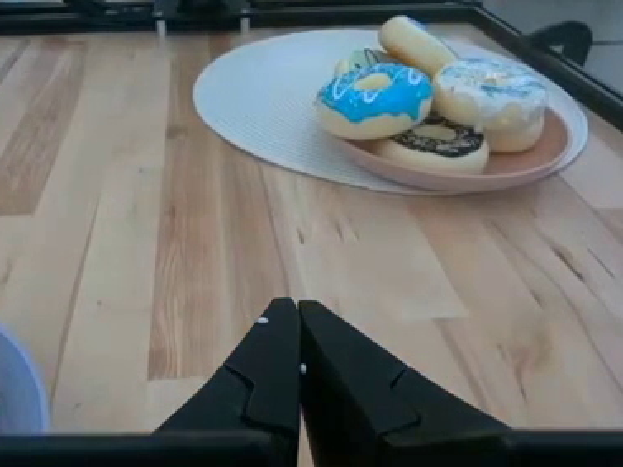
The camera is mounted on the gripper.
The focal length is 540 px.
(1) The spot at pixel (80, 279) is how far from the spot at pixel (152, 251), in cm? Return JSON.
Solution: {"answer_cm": 4.7}
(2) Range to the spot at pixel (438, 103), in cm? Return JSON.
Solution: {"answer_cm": 40.6}
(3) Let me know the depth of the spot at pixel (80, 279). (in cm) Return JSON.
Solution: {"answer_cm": 30.6}
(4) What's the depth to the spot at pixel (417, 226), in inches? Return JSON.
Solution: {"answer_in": 14.6}
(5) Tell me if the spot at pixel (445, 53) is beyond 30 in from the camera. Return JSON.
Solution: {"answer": false}
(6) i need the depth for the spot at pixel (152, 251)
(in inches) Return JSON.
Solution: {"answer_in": 13.0}
